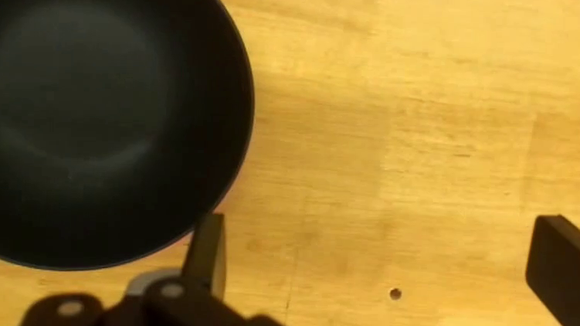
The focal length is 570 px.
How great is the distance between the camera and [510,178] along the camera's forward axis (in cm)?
41.8

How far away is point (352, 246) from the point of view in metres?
0.404

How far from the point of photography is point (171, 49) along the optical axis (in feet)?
1.110

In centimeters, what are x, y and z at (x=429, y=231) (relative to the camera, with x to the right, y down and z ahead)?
(10.1, 5.0, 41.4)

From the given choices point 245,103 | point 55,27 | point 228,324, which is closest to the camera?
point 228,324

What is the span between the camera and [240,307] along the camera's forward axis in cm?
39.7

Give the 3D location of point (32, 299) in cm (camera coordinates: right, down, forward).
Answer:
(-16.9, 9.0, 36.6)

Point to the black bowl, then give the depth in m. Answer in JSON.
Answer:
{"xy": [76, 86], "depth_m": 0.339}

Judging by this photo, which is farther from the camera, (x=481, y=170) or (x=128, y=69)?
(x=481, y=170)

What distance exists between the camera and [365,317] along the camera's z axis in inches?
16.48

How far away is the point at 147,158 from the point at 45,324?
0.259m

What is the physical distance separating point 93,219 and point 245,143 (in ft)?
0.351

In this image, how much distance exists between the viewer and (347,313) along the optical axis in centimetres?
41.5

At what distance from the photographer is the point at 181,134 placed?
13.73 inches

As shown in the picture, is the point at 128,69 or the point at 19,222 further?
the point at 128,69

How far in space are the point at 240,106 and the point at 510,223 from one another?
237 mm

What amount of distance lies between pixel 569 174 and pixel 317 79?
207mm

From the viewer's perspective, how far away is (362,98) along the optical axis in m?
0.382
